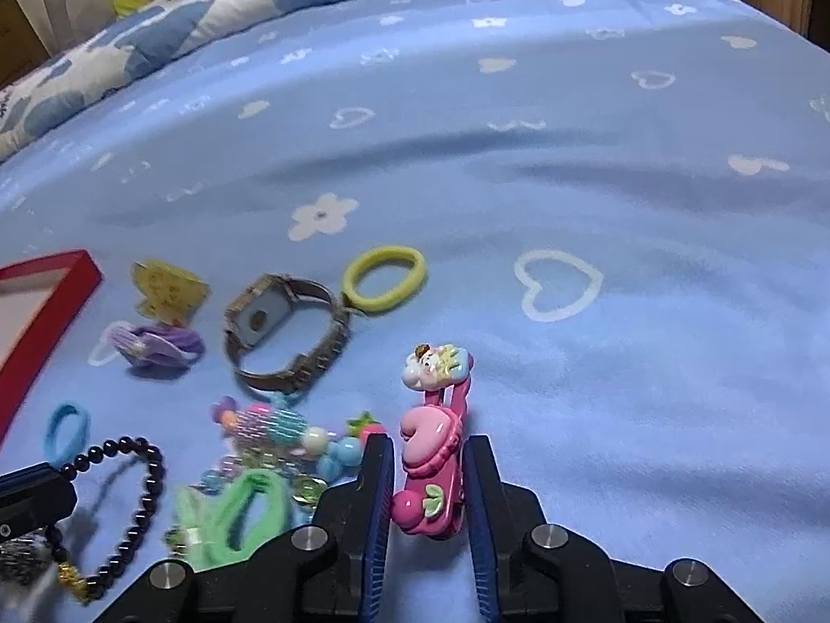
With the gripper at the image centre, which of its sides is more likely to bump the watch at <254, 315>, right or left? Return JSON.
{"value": "left"}
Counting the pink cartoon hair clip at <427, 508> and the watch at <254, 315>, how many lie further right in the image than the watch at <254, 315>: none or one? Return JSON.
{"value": "one"}
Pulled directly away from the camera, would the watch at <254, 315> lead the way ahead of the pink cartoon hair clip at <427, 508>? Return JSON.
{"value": "yes"}
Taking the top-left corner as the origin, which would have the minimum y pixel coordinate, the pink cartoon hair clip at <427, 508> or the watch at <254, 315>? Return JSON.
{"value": "the watch"}
